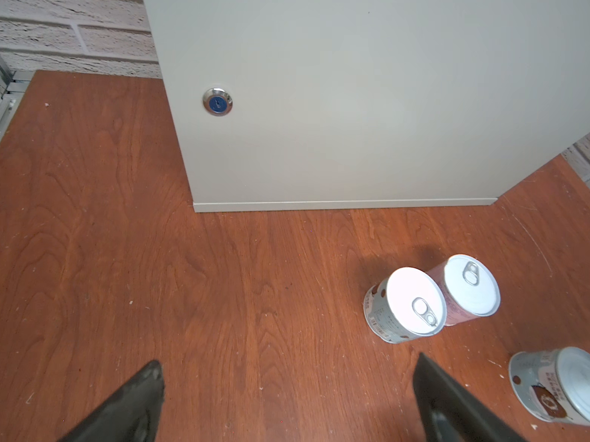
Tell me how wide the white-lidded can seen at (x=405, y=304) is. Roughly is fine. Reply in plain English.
The white-lidded can seen at (x=405, y=304) is roughly 96 millimetres across.

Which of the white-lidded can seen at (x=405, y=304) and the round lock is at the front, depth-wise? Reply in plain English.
Of the white-lidded can seen at (x=405, y=304) and the round lock, the lower depth value goes to the round lock.

